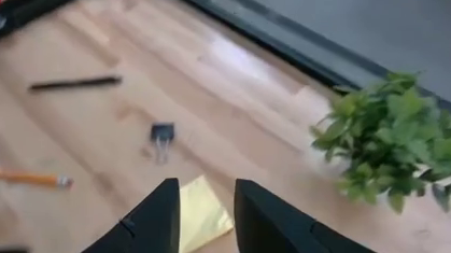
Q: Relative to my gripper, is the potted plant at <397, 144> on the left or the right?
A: right
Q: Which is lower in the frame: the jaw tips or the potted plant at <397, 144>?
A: the jaw tips
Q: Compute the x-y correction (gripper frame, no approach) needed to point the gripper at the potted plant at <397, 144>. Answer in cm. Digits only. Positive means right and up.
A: (18.2, -6.0)
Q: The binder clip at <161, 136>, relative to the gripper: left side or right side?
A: left
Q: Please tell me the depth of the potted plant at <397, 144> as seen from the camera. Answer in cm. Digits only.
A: 30.9
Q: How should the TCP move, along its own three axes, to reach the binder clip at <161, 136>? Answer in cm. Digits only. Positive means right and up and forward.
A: (-3.6, -11.4, 35.8)
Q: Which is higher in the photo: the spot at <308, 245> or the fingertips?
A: the fingertips
